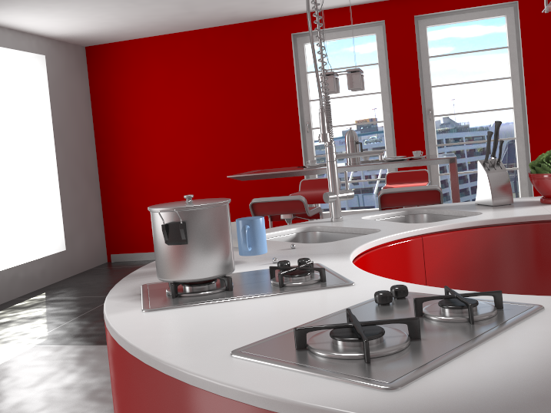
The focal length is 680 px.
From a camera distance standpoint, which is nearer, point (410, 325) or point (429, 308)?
point (410, 325)

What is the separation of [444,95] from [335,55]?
1.23m

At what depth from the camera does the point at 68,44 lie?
7.56m

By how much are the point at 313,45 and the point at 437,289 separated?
51.1 inches

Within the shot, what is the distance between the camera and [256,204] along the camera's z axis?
4.65 m

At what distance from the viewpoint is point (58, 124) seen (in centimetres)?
726

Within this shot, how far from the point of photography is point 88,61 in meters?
7.95

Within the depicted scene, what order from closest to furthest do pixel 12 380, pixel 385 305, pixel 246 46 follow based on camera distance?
pixel 385 305
pixel 12 380
pixel 246 46

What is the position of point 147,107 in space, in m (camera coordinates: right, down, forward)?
(-1.50, -1.16, 7.84)

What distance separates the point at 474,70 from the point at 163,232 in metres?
6.27

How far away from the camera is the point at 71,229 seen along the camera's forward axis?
7.40m

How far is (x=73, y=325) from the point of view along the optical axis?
16.7ft

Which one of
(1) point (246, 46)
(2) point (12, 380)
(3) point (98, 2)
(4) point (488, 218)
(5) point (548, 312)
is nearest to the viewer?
(5) point (548, 312)

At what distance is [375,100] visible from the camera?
7359mm

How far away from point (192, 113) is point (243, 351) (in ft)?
22.5

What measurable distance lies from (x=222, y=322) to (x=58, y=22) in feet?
19.5

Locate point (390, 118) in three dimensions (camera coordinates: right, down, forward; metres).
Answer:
(1.23, -0.94, 7.33)

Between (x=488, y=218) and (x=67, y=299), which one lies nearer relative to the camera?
(x=488, y=218)

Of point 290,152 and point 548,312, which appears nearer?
point 548,312

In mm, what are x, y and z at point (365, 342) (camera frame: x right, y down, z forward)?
(122, 185, 945)

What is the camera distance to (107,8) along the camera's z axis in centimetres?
607

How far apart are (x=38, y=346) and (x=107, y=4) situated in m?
3.07

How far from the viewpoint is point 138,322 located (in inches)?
51.7
